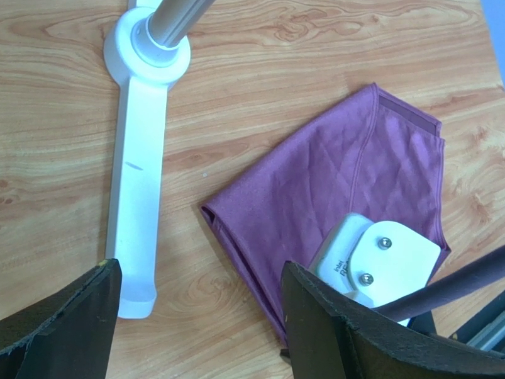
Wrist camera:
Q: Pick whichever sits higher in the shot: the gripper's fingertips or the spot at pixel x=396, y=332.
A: The gripper's fingertips.
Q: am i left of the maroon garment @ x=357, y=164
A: Yep.
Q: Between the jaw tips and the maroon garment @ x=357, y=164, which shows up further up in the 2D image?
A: The maroon garment @ x=357, y=164.
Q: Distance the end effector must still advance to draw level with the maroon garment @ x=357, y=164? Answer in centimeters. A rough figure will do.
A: 23
